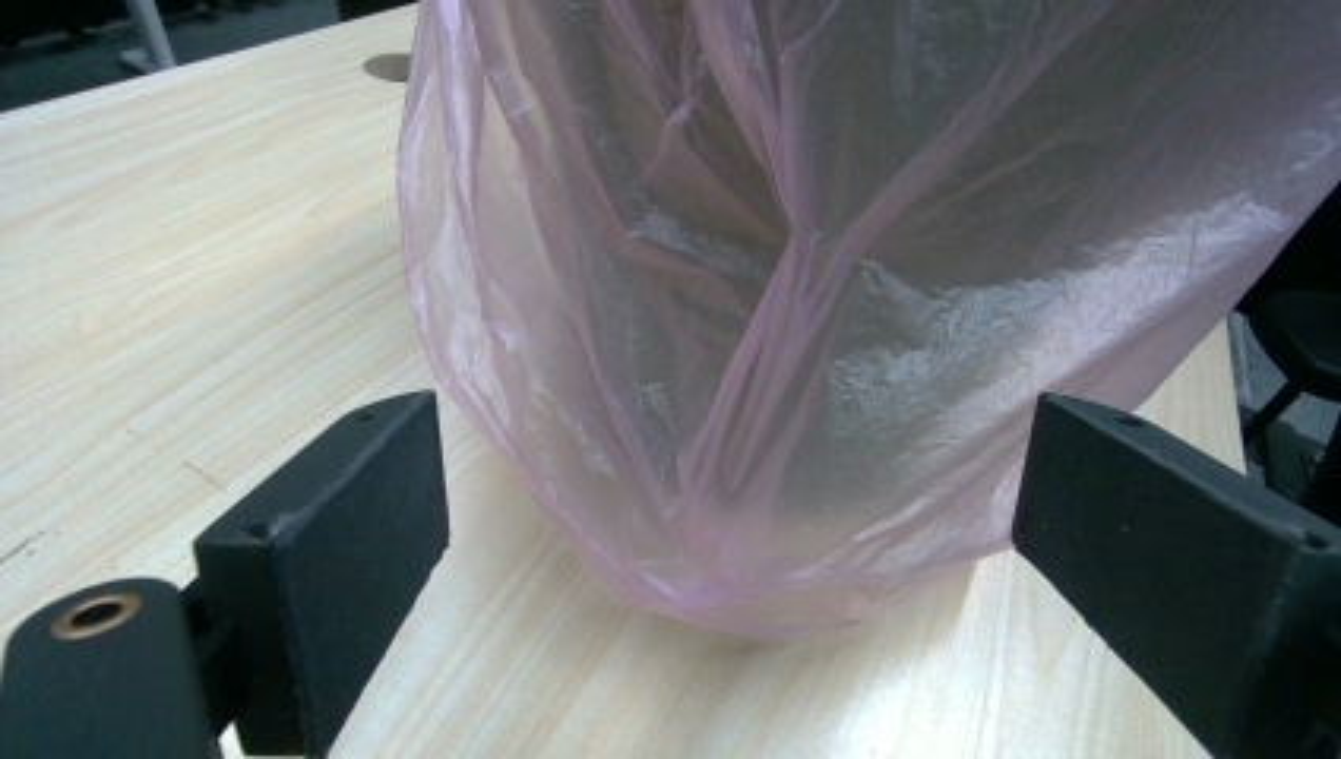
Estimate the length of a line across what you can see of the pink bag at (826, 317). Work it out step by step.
Actual span ≈ 19.0 cm
Opposite edges: (419, 317), (1222, 317)
Span in the image = 1222 − 419 = 803 px
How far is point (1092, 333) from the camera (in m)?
0.142
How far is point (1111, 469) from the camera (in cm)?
8.3
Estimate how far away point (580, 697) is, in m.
0.187
